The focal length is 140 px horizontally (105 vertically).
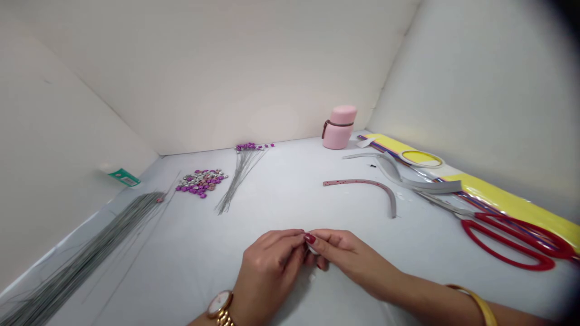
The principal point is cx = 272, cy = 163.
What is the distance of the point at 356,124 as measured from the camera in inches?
23.57

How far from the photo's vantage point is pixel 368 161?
1.312 ft

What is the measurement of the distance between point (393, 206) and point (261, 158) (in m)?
0.352

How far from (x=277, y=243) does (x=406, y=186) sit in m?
0.337

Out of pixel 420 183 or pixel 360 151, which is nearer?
pixel 420 183

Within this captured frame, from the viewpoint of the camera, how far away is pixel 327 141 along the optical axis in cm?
47.0

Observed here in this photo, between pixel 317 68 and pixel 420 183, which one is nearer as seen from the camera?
pixel 420 183

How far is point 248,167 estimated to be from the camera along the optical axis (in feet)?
1.375

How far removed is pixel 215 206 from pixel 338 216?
25.4cm

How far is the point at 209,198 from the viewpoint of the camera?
0.327m

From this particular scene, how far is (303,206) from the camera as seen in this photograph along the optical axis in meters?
0.292

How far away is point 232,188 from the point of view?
35.2 cm

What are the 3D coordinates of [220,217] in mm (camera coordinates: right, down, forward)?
(-105, 145, 284)

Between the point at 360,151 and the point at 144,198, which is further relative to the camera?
the point at 360,151

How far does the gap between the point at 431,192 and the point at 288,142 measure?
1.352 ft

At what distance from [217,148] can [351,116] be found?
460 mm

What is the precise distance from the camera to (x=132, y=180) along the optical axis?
0.365 meters

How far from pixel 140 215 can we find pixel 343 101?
0.768m

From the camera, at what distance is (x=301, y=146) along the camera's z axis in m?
0.508

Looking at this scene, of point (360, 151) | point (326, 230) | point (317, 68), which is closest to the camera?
point (326, 230)

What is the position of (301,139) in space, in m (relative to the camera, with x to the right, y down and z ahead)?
(0.111, -0.126, 0.554)

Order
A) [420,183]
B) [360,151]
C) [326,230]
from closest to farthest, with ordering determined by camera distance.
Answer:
1. [326,230]
2. [420,183]
3. [360,151]

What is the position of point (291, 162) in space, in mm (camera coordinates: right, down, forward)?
(56, -2, 426)
